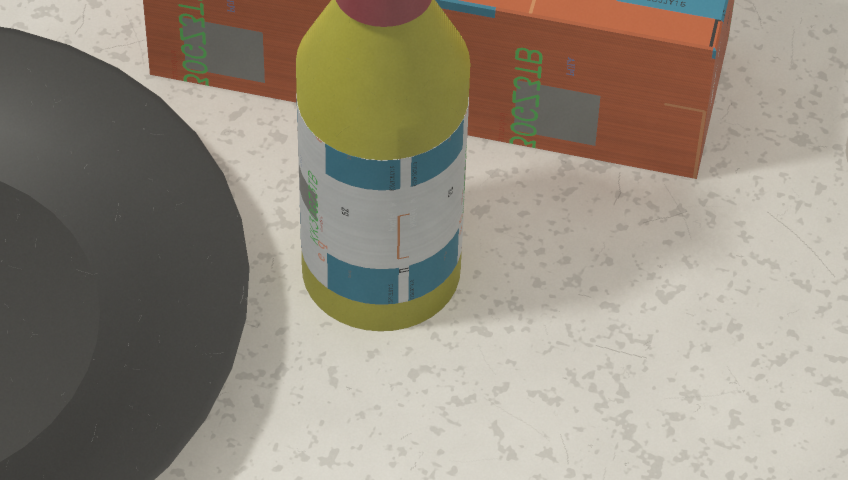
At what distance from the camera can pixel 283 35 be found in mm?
928

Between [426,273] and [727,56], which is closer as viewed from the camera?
[426,273]

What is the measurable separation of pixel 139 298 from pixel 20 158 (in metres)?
0.076

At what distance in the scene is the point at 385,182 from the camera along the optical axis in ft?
2.730

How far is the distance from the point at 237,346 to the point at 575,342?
115 mm

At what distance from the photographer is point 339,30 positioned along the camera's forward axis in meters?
0.805

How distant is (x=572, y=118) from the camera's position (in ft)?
3.039

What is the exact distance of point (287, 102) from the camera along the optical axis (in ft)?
3.134

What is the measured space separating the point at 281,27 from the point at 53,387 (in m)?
0.150

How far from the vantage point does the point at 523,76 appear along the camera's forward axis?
91.5 centimetres

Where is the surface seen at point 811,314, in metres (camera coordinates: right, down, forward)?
(0.130, 0.025, 0.901)

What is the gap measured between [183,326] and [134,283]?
30mm

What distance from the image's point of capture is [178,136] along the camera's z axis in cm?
91.4

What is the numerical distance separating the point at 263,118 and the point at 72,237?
3.36 inches

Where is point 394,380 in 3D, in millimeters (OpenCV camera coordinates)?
(-10, 46, 881)

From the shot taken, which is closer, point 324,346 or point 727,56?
point 324,346

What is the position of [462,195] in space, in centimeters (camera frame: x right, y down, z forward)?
(1.2, -1.4, 86.9)

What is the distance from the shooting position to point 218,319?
869 mm

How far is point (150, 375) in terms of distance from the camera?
34.06 inches

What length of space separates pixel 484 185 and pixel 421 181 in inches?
3.91
